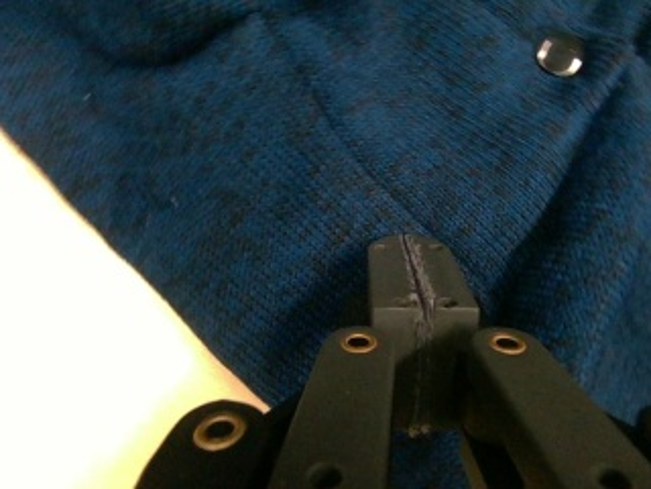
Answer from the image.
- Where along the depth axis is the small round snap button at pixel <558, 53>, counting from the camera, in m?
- 0.12 m.
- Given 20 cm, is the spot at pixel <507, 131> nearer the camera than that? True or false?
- True.
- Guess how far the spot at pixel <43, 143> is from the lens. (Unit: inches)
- 5 in.
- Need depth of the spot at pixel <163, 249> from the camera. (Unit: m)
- 0.12 m.
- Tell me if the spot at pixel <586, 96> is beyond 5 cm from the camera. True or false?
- True.
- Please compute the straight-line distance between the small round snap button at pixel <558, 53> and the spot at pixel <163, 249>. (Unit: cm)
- 12 cm.
